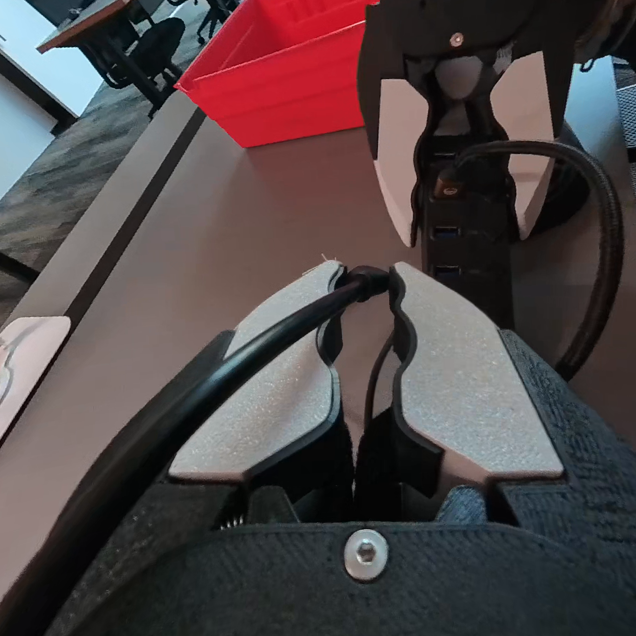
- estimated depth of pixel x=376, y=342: 265 mm
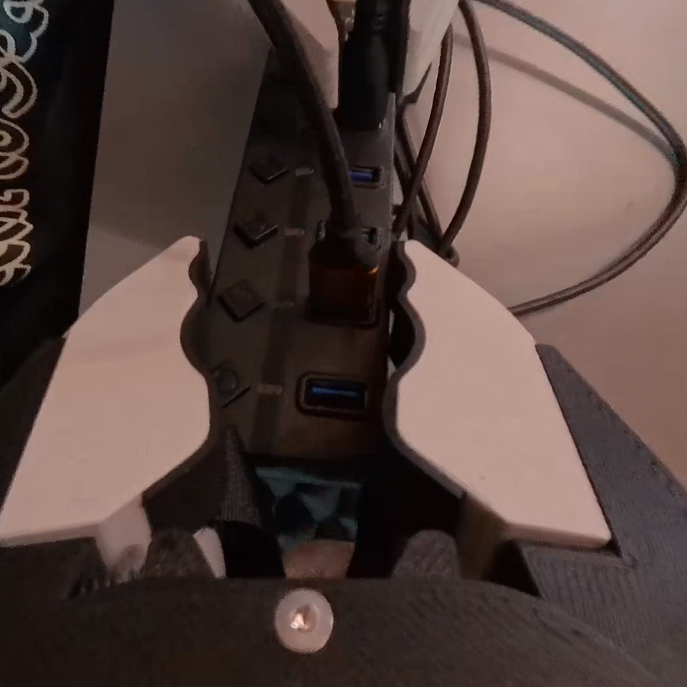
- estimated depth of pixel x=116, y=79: 182 mm
